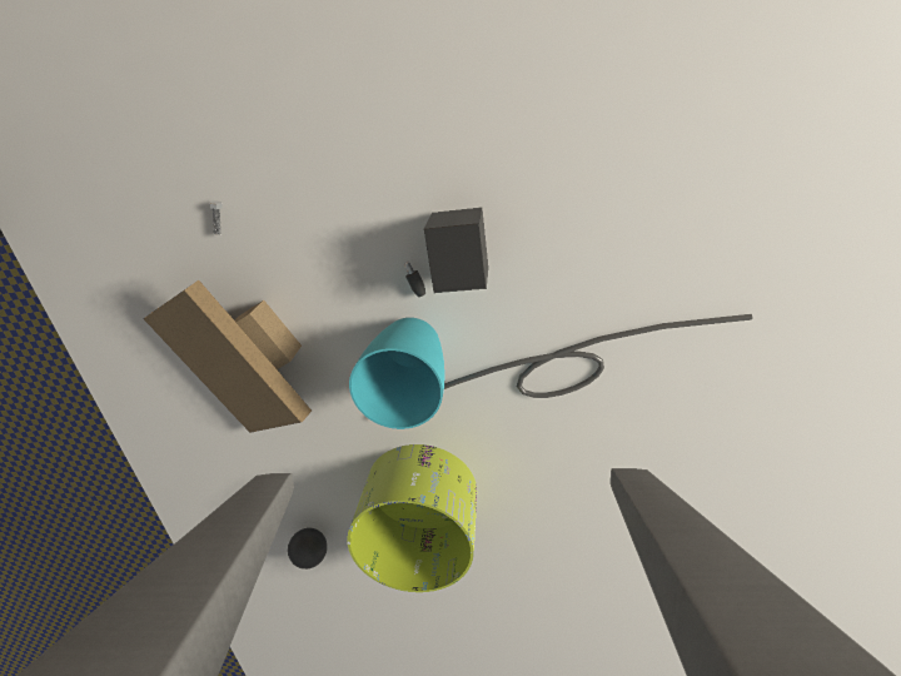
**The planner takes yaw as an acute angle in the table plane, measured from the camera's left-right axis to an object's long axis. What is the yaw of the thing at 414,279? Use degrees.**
67

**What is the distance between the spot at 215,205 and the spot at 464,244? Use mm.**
212

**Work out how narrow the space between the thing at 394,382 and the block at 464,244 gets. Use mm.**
39

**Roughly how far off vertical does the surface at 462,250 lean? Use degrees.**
90

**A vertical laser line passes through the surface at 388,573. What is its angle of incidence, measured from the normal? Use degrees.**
90

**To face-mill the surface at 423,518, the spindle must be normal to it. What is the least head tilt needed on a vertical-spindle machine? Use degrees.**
0

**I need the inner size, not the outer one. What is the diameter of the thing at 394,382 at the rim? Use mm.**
71

